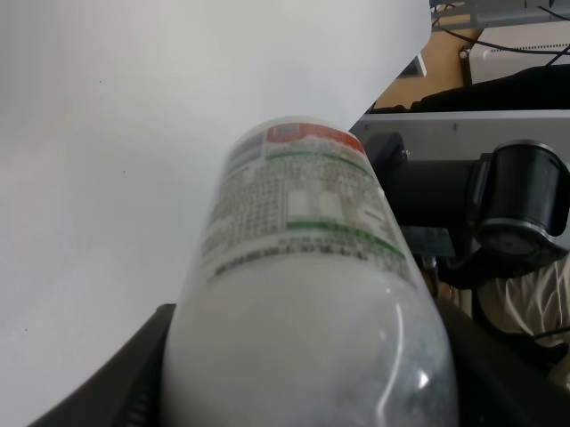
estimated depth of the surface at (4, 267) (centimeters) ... 30
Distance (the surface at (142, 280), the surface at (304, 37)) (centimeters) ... 27
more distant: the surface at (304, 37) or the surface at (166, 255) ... surface at (304, 37)
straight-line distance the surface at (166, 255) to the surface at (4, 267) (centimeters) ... 12
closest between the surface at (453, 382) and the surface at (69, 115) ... surface at (453, 382)
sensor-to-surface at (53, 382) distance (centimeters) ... 33
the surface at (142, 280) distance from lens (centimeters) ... 37
